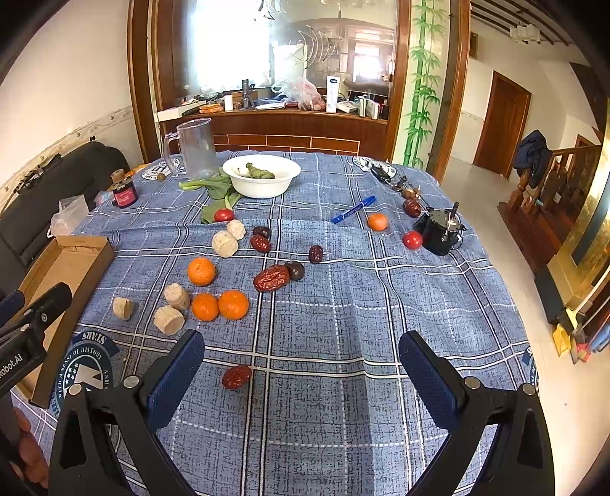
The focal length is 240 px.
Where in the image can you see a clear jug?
[196, 149]

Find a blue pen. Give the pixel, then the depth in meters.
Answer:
(353, 209), 0.404 meters

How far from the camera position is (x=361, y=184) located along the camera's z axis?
0.49m

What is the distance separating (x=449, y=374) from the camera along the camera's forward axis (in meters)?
0.07

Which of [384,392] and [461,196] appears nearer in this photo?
[384,392]

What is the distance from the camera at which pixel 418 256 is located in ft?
1.09

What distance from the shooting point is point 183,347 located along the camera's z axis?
3.33 inches

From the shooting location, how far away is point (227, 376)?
19.1 centimetres

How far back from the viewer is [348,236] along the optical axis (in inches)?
13.45

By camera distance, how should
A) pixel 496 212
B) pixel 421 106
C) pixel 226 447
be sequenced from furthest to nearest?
1. pixel 496 212
2. pixel 421 106
3. pixel 226 447

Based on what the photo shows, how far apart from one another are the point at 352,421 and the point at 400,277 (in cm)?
19.6

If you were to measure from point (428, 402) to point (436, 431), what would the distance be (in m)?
0.16

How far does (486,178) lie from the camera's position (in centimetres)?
285.6

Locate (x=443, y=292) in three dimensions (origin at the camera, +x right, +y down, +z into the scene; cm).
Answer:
(19.2, 4.0, 27.1)

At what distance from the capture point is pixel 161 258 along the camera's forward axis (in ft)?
1.03

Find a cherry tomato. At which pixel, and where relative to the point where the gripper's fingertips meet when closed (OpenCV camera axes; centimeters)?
(412,240), offset (17.0, -7.2, 20.2)

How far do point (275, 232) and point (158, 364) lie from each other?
0.982 feet

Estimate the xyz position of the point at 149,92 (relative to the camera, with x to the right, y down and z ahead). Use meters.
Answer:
(-0.981, -1.102, 0.959)

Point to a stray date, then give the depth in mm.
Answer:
(236, 376), 191 mm

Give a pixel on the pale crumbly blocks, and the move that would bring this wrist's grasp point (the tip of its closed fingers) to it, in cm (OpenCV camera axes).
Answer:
(170, 319), offset (-14.0, 2.3, 8.5)

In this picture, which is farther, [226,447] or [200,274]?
[200,274]

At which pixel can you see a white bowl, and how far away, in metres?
(263, 183), 0.389 metres

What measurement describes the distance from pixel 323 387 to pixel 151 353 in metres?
0.19
